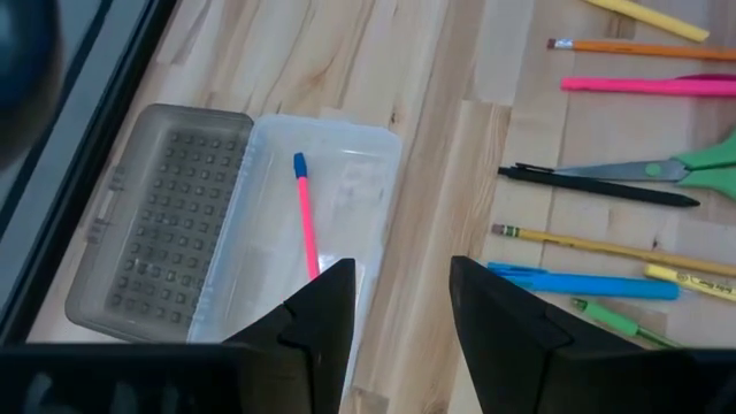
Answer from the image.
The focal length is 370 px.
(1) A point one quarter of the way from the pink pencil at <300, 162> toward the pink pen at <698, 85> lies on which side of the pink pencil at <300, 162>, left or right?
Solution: right
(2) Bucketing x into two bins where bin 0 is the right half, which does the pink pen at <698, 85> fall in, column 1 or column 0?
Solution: column 0
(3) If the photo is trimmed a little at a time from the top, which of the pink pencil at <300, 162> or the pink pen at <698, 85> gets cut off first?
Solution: the pink pen
